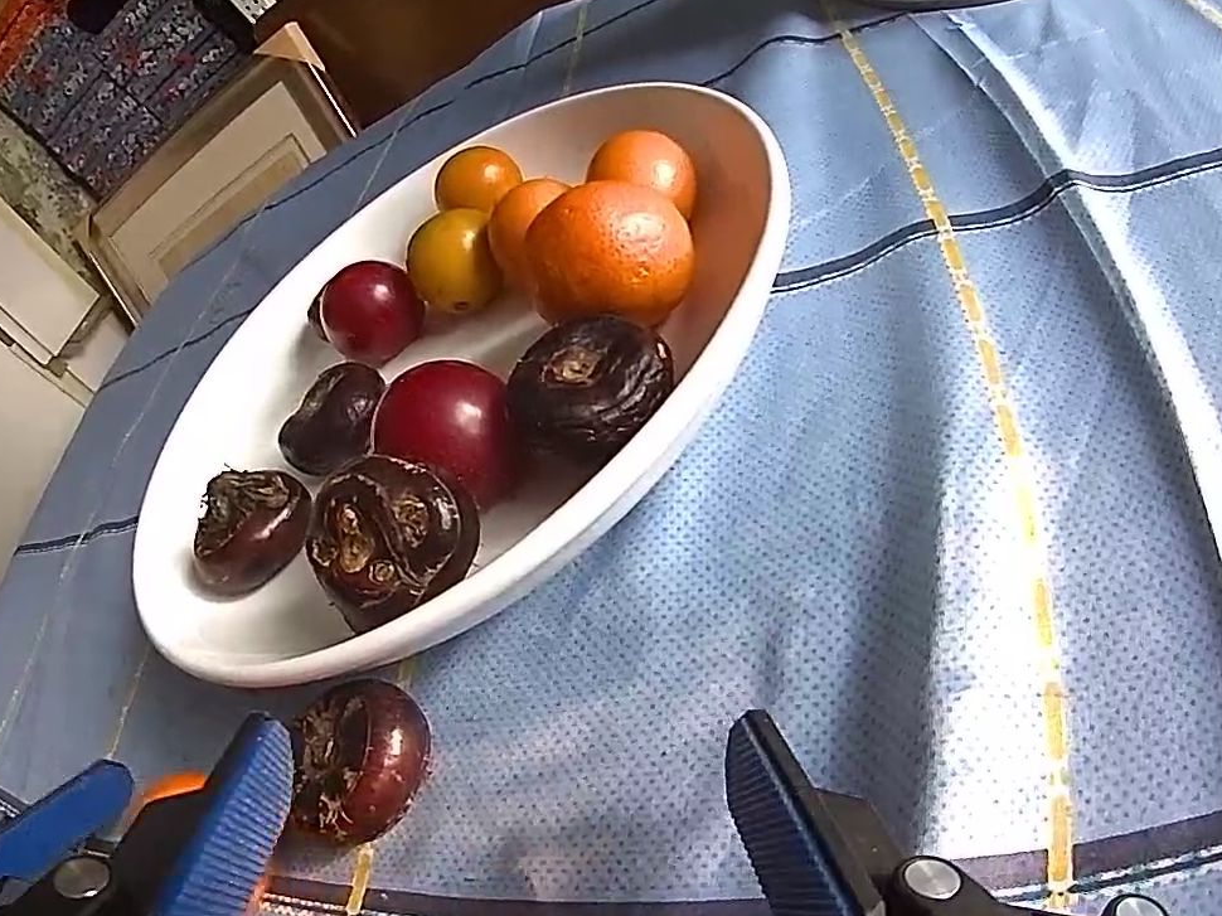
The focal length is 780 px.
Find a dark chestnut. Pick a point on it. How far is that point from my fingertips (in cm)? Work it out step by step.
Where the fingertips would meet: at (518, 737), depth ≈ 12.9 cm
Dark chestnut: at (257, 515), depth ≈ 23.8 cm
Forward = object depth - fingertip depth = 23.8 - 12.9 = 10.9 cm
Right of the fingertips ≈ -8.2 cm
Down from the fingertips ≈ -3.9 cm
Straight-line distance = sqrt(forward^2 + right^2 + down^2) = sqrt(10.9^2 + (-8.2)^2 + (-3.9)^2) = 14.2 cm
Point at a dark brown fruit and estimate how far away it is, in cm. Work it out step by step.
Pixel: (593, 379)
Edge pixels: (532, 448), (640, 326)
Size in the image = sqrt((640 - 532)^2 + (448 - 326)^2) = 163 px
Actual size ≈ 3.9 cm
Depth = focal length * actual size / size in the image = 780 * 3.9 / 163 = 18.7 cm
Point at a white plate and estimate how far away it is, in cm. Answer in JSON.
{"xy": [279, 635], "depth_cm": 22.1}
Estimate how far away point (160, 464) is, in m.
0.298
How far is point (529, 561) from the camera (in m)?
0.150
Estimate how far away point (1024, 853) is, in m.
0.097
